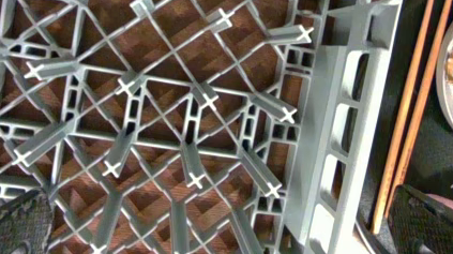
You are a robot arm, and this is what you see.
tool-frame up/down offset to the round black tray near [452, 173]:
down 16.9 centimeters
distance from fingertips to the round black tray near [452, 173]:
35.9 centimeters
